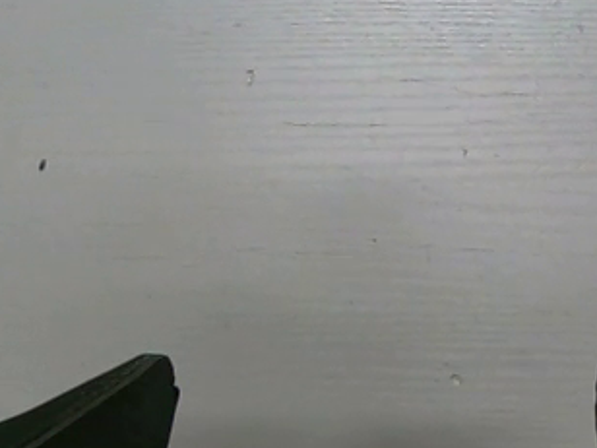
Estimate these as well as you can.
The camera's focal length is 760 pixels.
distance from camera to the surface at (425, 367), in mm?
258 mm
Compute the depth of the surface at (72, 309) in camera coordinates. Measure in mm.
268 mm
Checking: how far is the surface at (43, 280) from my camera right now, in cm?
26.9 cm
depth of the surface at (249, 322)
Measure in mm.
263 mm
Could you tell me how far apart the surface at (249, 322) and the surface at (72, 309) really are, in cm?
5.9 cm
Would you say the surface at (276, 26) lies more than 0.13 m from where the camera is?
yep
